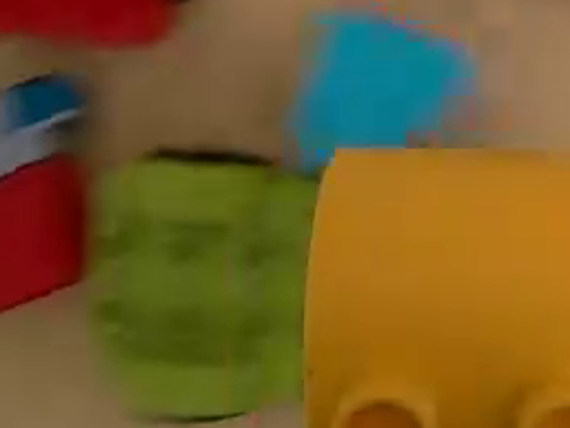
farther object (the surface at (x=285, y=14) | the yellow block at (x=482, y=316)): surface at (x=285, y=14)
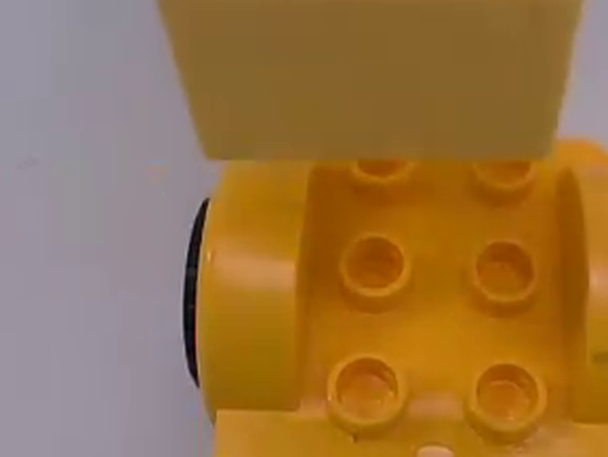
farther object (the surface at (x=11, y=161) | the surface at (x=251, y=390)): surface at (x=11, y=161)
